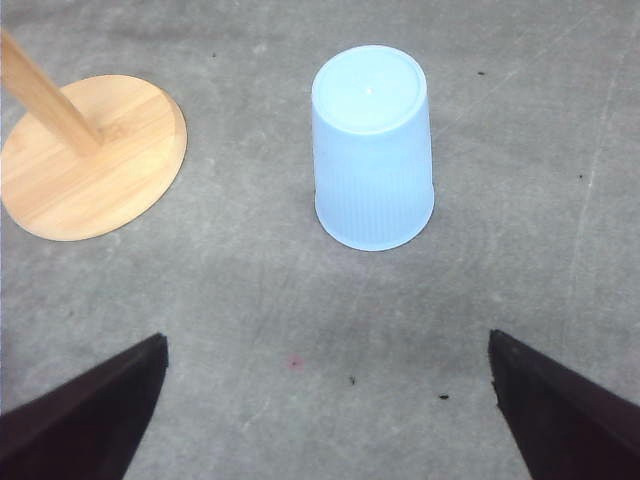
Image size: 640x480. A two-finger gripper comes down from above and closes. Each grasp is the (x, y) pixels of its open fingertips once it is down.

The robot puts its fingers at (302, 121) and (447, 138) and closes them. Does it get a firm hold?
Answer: Yes

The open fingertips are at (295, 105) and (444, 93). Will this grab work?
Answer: Yes

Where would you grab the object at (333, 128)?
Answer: [[296, 143], [448, 134]]

